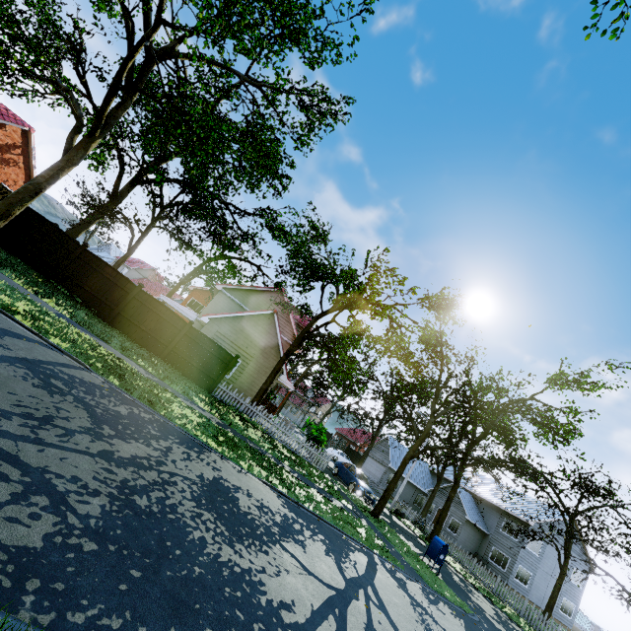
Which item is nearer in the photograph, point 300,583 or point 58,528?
point 58,528

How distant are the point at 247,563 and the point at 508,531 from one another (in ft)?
128

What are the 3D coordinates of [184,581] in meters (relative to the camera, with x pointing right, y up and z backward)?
(-1.43, -2.90, -3.45)

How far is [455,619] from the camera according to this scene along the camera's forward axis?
9.31m

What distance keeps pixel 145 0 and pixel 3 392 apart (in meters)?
11.1

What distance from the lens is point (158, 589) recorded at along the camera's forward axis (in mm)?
3113

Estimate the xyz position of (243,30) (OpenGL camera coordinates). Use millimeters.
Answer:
(-2132, 8397, -9281)

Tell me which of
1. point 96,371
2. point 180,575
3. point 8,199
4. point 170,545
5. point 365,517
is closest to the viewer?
point 180,575

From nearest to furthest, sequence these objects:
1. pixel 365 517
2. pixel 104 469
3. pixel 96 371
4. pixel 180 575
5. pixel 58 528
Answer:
pixel 58 528 → pixel 180 575 → pixel 104 469 → pixel 96 371 → pixel 365 517

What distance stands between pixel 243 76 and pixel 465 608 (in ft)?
71.0

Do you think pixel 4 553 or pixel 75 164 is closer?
pixel 4 553

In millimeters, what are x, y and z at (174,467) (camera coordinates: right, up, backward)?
(-2671, -2876, -5957)

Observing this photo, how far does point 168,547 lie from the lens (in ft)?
12.4

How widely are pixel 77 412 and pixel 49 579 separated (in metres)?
3.53

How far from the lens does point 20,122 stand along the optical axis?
69.9 feet

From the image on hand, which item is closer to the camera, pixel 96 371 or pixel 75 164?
pixel 96 371

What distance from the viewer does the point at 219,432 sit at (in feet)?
35.0

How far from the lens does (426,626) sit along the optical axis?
7.11 m

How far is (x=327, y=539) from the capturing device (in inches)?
323

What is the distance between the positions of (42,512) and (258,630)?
8.55ft

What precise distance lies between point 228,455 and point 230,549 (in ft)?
15.6

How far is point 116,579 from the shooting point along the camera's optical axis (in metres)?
2.90

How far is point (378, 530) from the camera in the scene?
14016mm
